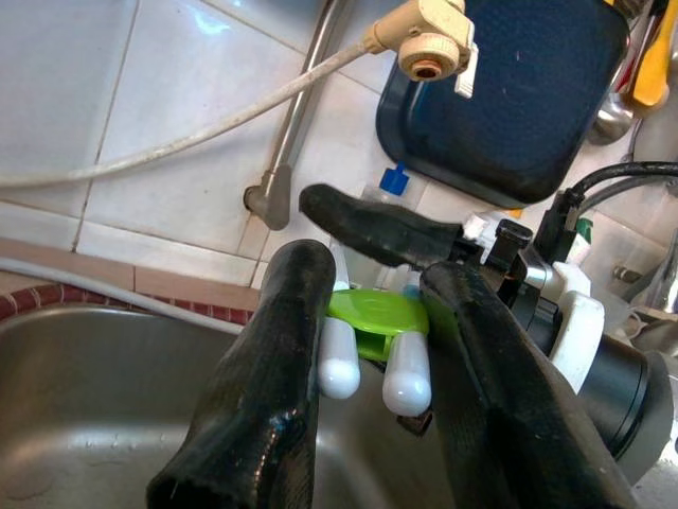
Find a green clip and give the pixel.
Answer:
[371, 313]

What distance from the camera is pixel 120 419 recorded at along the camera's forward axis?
1.386 ft

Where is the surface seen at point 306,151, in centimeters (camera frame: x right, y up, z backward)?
(-4.2, 12.0, -50.3)

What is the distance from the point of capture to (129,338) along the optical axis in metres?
0.398

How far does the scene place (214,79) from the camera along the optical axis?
434mm

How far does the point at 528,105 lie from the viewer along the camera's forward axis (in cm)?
52.2

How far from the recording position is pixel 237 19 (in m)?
0.427

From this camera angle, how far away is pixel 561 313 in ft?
0.490

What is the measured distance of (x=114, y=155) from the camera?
0.418 meters

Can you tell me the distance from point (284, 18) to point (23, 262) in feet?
1.121

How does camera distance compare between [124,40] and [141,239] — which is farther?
[141,239]

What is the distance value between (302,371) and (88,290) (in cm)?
38.7

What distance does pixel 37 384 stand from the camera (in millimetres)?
355

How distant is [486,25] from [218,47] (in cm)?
29.4

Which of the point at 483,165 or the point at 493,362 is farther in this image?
the point at 483,165

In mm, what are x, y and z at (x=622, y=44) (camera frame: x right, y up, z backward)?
(348, 259, -526)

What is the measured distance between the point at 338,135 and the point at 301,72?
0.294 ft

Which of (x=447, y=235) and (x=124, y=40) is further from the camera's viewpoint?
(x=124, y=40)
